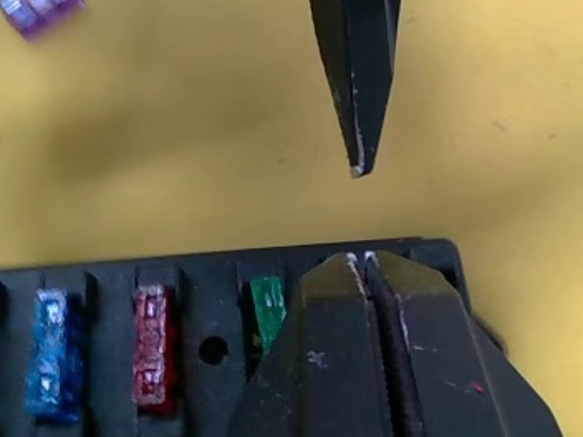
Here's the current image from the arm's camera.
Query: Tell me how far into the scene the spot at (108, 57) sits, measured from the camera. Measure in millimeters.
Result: 162 millimeters.
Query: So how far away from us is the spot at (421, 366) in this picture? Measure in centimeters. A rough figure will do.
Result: 7 centimeters.
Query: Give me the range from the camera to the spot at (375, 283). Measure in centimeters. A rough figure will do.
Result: 9 centimeters.
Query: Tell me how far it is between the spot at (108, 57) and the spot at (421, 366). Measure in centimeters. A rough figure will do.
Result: 13 centimeters.
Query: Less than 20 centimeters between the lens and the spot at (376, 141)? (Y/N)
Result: Y.
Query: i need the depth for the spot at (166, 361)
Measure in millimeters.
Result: 104 millimeters.
